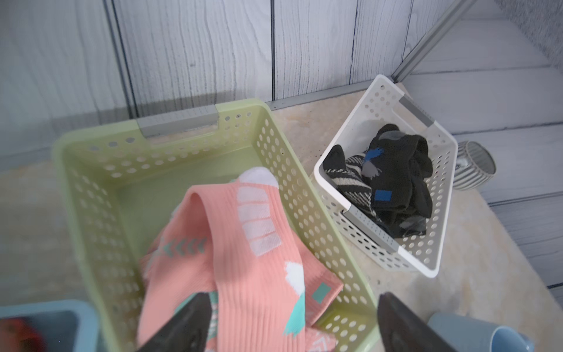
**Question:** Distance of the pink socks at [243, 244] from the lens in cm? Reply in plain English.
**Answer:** Roughly 17.4 cm from the viewpoint.

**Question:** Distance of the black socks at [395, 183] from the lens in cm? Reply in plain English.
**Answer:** Roughly 28.6 cm from the viewpoint.

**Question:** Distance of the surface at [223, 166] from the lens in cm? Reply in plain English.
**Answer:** Roughly 29.0 cm from the viewpoint.

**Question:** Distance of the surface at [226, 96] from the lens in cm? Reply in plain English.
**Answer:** Roughly 32.3 cm from the viewpoint.

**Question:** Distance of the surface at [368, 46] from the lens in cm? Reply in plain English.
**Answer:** Roughly 42.0 cm from the viewpoint.

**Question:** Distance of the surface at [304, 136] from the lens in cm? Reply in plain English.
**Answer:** Roughly 37.3 cm from the viewpoint.

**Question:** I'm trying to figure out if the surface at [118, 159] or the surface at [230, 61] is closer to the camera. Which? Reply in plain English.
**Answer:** It looks like the surface at [118, 159] is nearer.

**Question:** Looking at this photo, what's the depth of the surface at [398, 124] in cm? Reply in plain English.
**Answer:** Its depth is about 42.0 cm.

